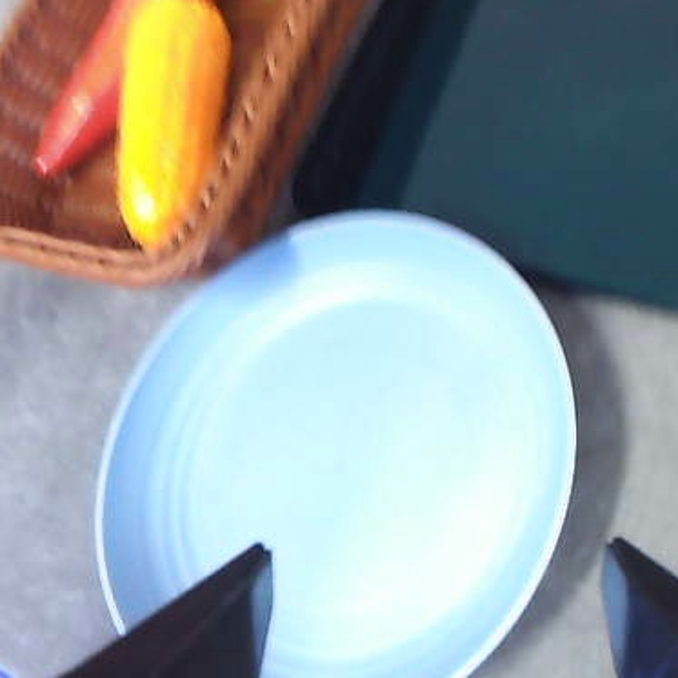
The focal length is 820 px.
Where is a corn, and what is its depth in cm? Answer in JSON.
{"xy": [177, 53], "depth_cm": 37.5}
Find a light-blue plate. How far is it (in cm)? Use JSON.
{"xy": [355, 408], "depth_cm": 33.1}
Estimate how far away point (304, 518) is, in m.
0.321
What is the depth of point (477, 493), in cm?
29.7
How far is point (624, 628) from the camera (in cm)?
10.7
